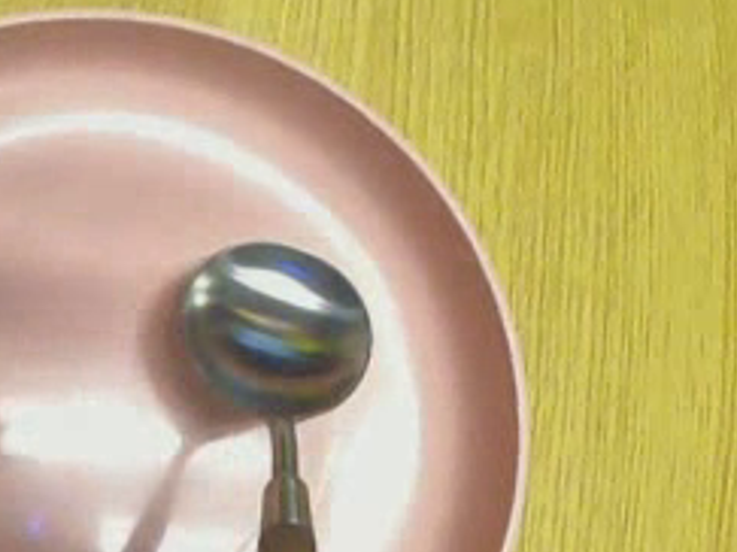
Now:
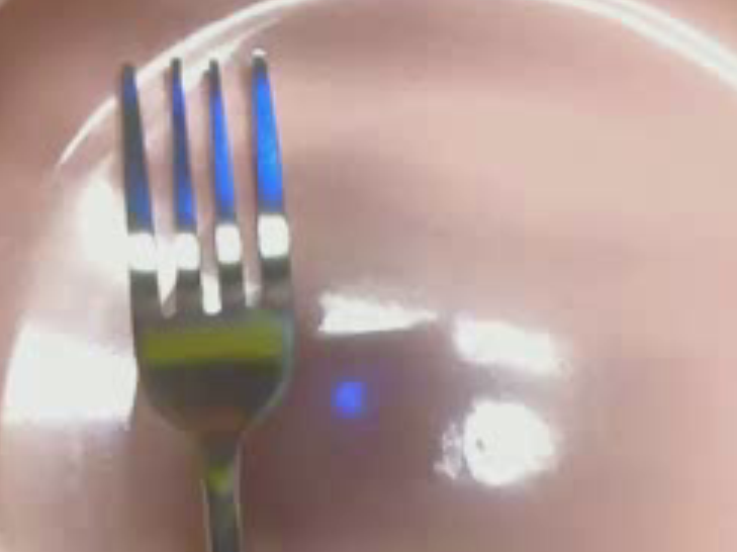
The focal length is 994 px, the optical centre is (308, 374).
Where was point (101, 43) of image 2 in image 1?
out of view
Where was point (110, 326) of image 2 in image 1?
out of view
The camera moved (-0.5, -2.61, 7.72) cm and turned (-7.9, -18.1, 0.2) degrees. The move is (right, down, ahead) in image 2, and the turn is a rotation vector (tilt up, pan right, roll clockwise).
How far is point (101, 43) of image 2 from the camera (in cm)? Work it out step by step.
In image 1: out of view, so can't triangulate
Depth by eye ≈ 13.9 cm
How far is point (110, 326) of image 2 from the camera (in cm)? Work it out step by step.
In image 1: out of view, so can't triangulate
Depth by eye ≈ 14.6 cm
